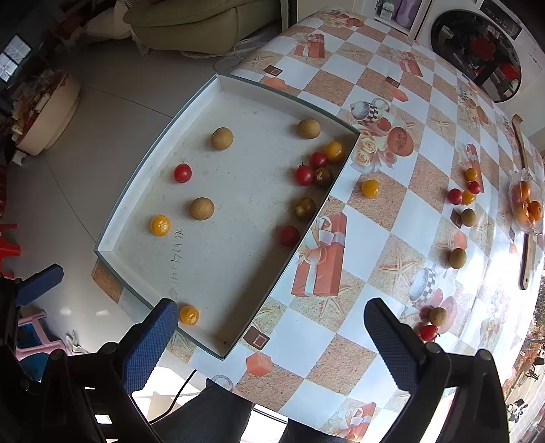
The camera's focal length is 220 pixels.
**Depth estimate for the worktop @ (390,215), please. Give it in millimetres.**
240 millimetres

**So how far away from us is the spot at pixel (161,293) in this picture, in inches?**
9 inches

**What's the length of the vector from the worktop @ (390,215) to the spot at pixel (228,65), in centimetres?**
124 centimetres

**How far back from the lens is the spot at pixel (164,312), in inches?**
3 inches

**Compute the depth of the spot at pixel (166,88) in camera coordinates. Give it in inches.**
40 inches

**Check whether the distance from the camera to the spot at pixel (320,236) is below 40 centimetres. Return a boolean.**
True

